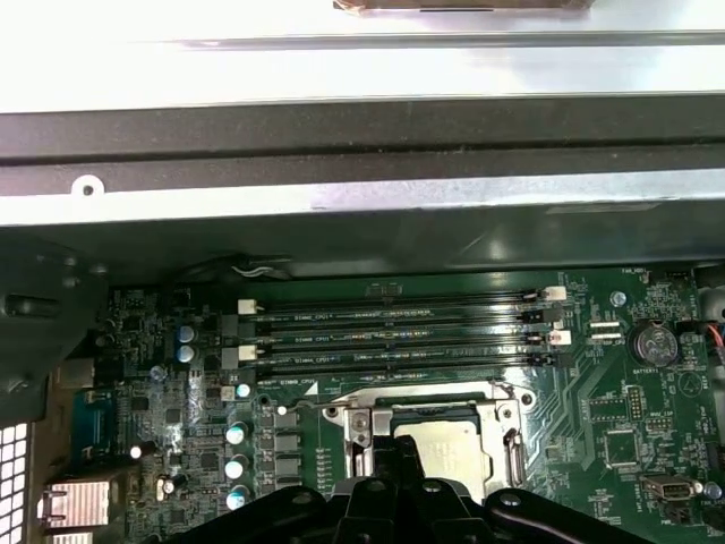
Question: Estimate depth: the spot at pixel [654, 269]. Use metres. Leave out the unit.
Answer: 0.229

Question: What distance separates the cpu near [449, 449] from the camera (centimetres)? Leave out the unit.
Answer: 20.5

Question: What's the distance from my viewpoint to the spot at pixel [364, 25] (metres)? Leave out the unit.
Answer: 0.262

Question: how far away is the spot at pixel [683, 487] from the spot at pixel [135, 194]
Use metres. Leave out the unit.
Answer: 0.250

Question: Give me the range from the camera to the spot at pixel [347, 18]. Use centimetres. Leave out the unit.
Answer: 26.2

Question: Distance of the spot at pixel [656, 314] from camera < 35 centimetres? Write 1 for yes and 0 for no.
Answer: 1

